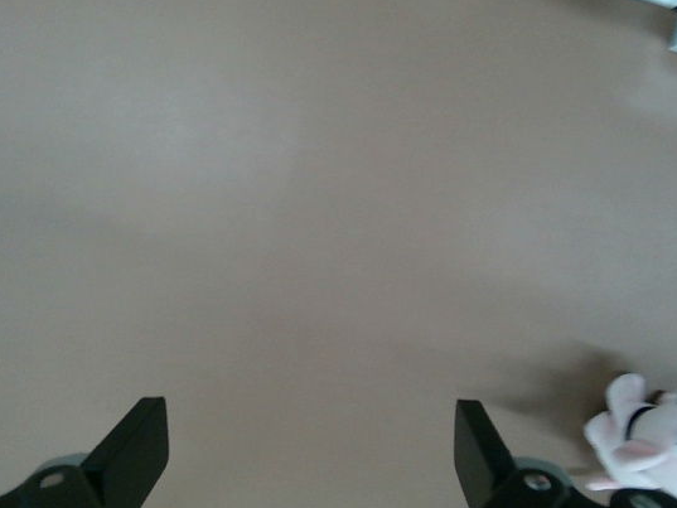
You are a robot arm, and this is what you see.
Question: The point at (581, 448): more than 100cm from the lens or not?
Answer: nope

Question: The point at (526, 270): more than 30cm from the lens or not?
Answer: yep

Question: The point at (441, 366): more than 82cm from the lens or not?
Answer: nope

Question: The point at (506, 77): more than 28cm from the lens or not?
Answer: yep

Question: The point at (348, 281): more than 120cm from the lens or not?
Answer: nope

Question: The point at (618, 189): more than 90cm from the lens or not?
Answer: nope

